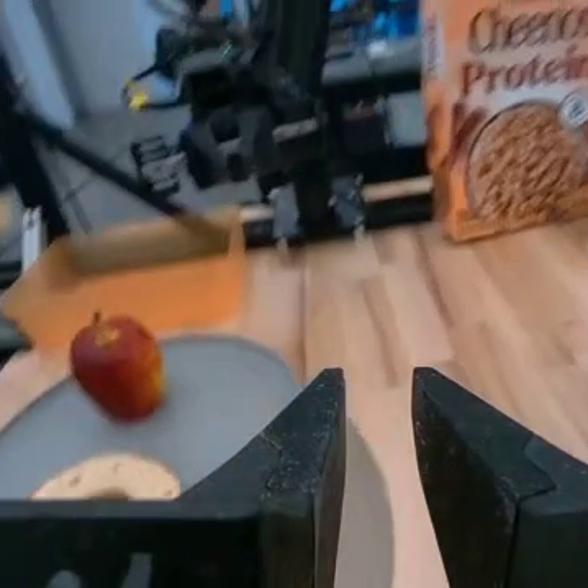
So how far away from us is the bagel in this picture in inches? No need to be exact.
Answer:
15 inches.
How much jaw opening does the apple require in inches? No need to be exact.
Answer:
3 inches.
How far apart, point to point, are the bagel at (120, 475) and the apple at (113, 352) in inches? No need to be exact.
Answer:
4 inches.
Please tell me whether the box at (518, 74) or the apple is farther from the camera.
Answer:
The box.
